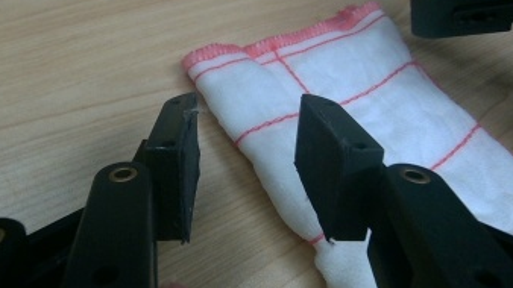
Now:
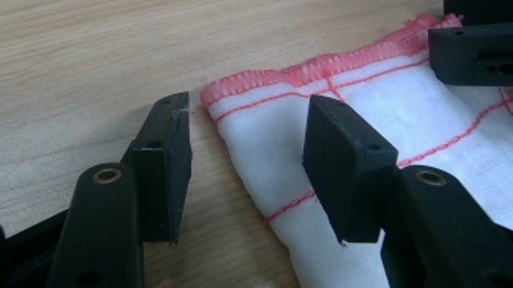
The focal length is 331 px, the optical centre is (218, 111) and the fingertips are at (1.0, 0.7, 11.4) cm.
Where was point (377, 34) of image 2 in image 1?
[312, 21]
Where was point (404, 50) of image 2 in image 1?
[333, 28]
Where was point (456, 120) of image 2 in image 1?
[374, 73]
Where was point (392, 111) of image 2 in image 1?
[323, 71]
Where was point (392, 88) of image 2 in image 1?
[323, 55]
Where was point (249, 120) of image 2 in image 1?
[220, 77]
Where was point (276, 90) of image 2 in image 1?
[238, 56]
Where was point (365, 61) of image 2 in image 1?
[301, 38]
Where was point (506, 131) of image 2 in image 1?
[415, 79]
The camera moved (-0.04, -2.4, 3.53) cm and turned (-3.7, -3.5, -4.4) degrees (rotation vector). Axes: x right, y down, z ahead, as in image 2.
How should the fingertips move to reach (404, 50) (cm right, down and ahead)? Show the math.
Match in image 1: (333, 28)
Lens distortion: small
With the camera's turn undone = (333, 28) rotated by (3.7, 3.5, 4.4) degrees = (366, 13)
Shift in x = 366 - 404 = -38 px
Pixels from centre = 366 - 218 = 148 px
Depth = (focal length * move right - pixels from centre * move ahead) / shift = (331 * (-0.04) - 148 * 3.53) / (-38) = (-13.24 - 522.44) / (-38) = -535.68 / (-38) = 14.1 cm
Right of the camera = (x - centre x) * depth / focal length = (404 - 218) * 14.1 / 331 = 7.9 cm
Down from the camera = (y - centre y) * depth / focal length = (50 - 111) * 14.1 / 331 = -2.6 cm
Offset = (right, down, depth) - fingertips = (7.9, -2.6, 14.1) - (1.0, 0.7, 11.4) = (6.9, -3.3, 2.7) cm
Between the fingers? no
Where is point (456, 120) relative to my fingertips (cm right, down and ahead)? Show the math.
Match in image 1: (374, 73)
Lens distortion: small
With the camera's turn undone = (374, 73) rotated by (3.7, 3.5, 4.4) degrees = (404, 63)
Shift in y = 63 - 120 = -57 px
Pixels from centre = 63 - 111 = -48 px
Depth = (focal length * move down - pixels from centre * move ahead) / shift = (331 * (-2.4) - (-48) * 3.53) / (-57) = (-794.4 - (-169.44)) / (-57) = -624.96 / (-57) = 11.0 cm
Right of the camera = (x - centre x) * depth / focal length = (456 - 218) * 11.0 / 331 = 7.9 cm
Down from the camera = (y - centre y) * depth / focal length = (120 - 111) * 11.0 / 331 = 0.3 cm
Offset = (right, down, depth) - fingertips = (7.9, 0.3, 11.0) - (1.0, 0.7, 11.4) = (6.9, -0.4, -0.4) cm
Between the fingers? no
